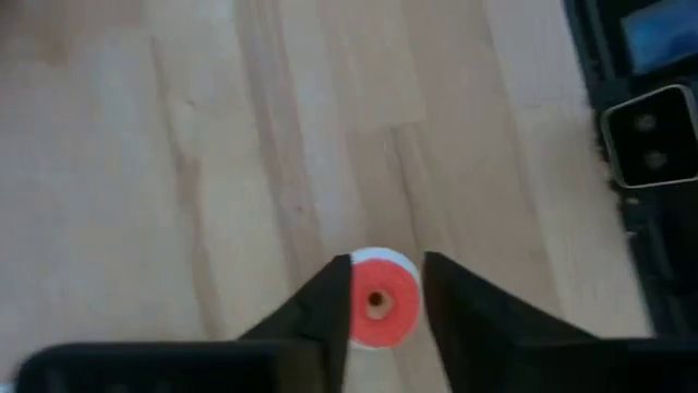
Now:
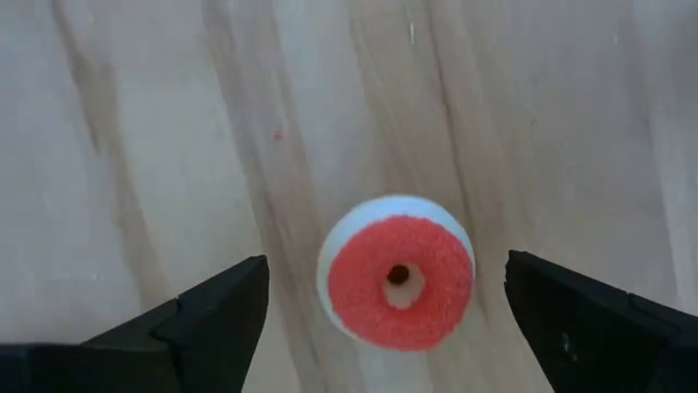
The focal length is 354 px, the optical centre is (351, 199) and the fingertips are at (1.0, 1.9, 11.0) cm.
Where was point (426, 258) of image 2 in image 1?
[393, 286]
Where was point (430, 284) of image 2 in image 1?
[396, 303]
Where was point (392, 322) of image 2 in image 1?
[372, 329]
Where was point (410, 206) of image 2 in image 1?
[383, 254]
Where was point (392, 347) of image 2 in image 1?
[372, 346]
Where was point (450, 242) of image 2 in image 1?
[408, 276]
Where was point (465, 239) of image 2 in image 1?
[416, 274]
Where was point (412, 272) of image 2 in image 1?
[385, 296]
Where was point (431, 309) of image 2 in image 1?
[396, 318]
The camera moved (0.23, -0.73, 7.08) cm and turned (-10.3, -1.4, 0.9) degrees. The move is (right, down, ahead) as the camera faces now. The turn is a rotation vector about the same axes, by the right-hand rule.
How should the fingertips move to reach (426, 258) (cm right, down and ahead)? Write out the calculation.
Same point in image 1: (393, 286)
Lens distortion: small
Without the rotation = (393, 286) rotated by (10.3, 1.4, -0.9) degrees = (401, 220)
Disparity in y = 220 − 258 = -38 px
Pixels from centre = 220 − 199 = 21 px
Depth = (focal length × move down − pixels from centre × move ahead) ÷ disparity = (354 × (-0.73) − 21 × 7.08) ÷ (-38) = (-258.42 − 148.68) ÷ (-38) = -407.1 ÷ (-38) = 10.7 cm
Right of the camera = (x − centre x) × depth ÷ focal length = (426 − 351) × 10.7 ÷ 354 = 2.3 cm
Down from the camera = (y − centre y) × depth ÷ focal length = (258 − 199) × 10.7 ÷ 354 = 1.8 cm
From the fingertips = (right, down, depth) − fingertips = (2.3, 1.8, 10.7) − (1.0, 1.9, 11.0) = (1.3, -0.1, -0.3) cm
Between the fingers? yes
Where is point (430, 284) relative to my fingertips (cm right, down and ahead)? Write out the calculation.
Same point in image 1: (396, 303)
Lens distortion: small
Without the rotation = (396, 303) rotated by (10.3, 1.4, -0.9) degrees = (404, 236)
Disparity in y = 236 − 284 = -48 px
Pixels from centre = 236 − 199 = 37 px
Depth = (focal length × move down − pixels from centre × move ahead) ÷ disparity = (354 × (-0.73) − 37 × 7.08) ÷ (-48) = (-258.42 − 261.96) ÷ (-48) = -520.38 ÷ (-48) = 10.8 cm
Right of the camera = (x − centre x) × depth ÷ focal length = (430 − 351) × 10.8 ÷ 354 = 2.4 cm
Down from the camera = (y − centre y) × depth ÷ focal length = (284 − 199) × 10.8 ÷ 354 = 2.6 cm
From the fingertips = (right, down, depth) − fingertips = (2.4, 2.6, 10.8) − (1.0, 1.9, 11.0) = (1.4, 0.7, -0.2) cm
Between the fingers? yes
